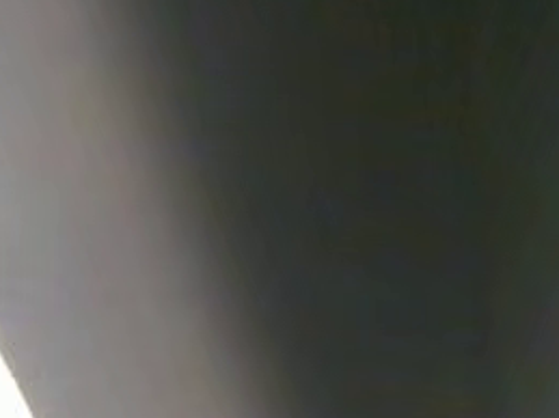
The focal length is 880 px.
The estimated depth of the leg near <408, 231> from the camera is 4.3cm.
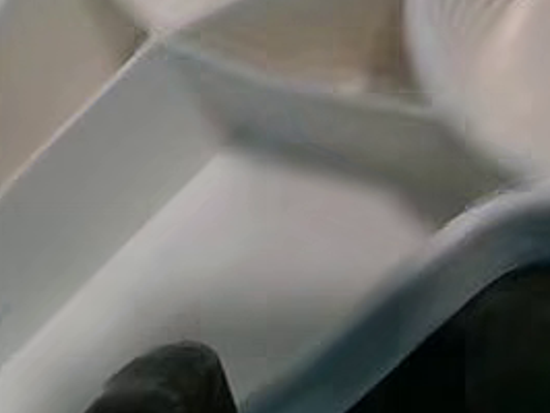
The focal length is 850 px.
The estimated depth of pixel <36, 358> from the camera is 14.4cm.
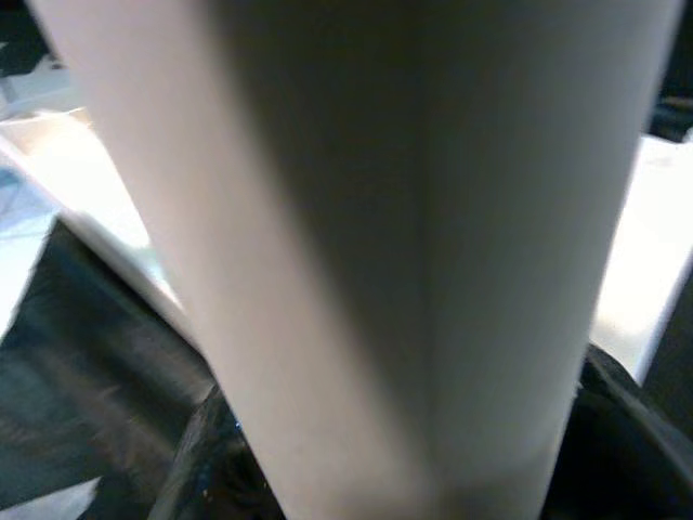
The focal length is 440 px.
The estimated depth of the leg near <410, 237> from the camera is 4.4cm.
